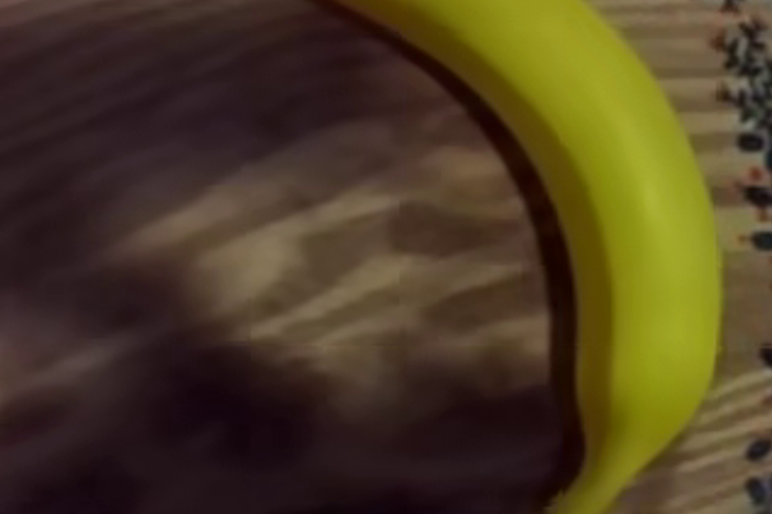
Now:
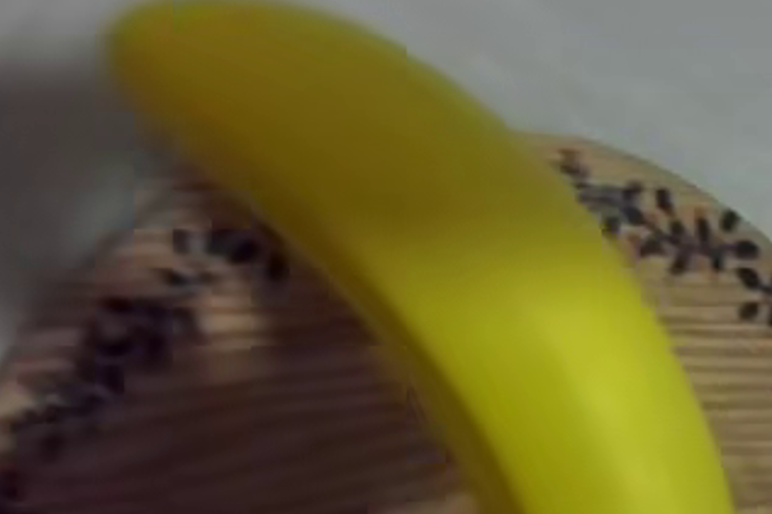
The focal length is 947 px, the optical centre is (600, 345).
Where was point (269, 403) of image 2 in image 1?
out of view
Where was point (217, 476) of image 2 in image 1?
out of view
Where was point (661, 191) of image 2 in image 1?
out of view
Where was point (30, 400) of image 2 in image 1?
out of view
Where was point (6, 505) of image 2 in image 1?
out of view
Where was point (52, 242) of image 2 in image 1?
out of view
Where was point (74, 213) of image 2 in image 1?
out of view
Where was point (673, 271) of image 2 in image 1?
out of view
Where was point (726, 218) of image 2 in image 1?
out of view
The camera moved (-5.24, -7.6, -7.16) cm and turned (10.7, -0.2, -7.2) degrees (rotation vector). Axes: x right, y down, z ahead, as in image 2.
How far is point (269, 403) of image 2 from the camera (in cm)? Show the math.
Same point in image 1: out of view, so can't triangulate
Depth ≈ 25.8 cm
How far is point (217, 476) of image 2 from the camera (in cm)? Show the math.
Same point in image 1: out of view, so can't triangulate
Depth ≈ 25.0 cm
